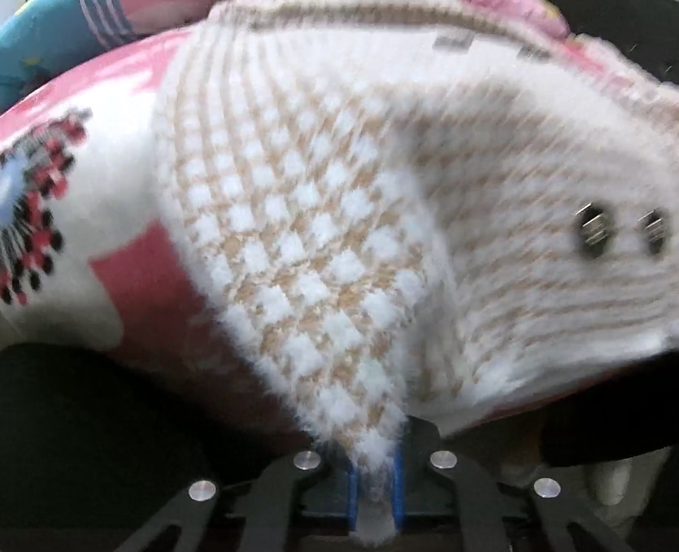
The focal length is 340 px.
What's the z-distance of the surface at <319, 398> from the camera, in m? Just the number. 0.088
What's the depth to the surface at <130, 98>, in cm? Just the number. 12.6
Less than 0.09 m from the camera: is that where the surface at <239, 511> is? Yes
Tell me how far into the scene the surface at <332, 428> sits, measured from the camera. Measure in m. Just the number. 0.085
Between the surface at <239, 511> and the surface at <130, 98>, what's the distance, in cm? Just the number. 17.7
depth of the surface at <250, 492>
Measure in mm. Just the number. 63
